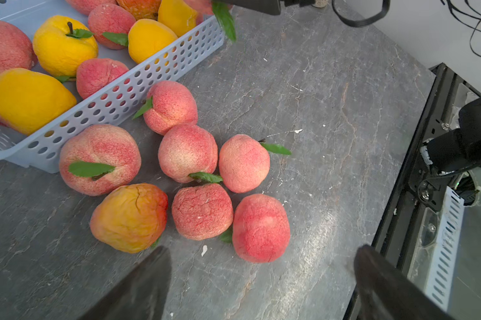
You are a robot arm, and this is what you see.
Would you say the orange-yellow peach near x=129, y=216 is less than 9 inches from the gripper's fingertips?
yes
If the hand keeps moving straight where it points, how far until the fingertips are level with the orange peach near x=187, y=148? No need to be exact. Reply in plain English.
The remaining forward travel before the fingers are even with the orange peach near x=187, y=148 is 15 centimeters.
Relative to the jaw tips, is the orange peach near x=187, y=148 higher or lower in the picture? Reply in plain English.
In the picture, the orange peach near x=187, y=148 appears higher than the jaw tips.
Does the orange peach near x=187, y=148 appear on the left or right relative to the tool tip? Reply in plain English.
Aligning the TCP with the orange peach near x=187, y=148 requires a shift to the left.
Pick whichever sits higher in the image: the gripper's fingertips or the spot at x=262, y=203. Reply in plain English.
In the image, the spot at x=262, y=203 appears higher than the gripper's fingertips.
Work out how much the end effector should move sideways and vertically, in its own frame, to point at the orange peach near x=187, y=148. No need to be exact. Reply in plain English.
To line the gripper up with the orange peach near x=187, y=148 in its own frame, it should move 8 centimeters to the left and 4 centimeters down.
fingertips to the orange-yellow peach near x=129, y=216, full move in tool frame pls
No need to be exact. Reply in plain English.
Using the gripper's own axes, the move from the fingertips to the orange-yellow peach near x=129, y=216 is 13 centimeters to the left, 8 centimeters down and 9 centimeters forward.
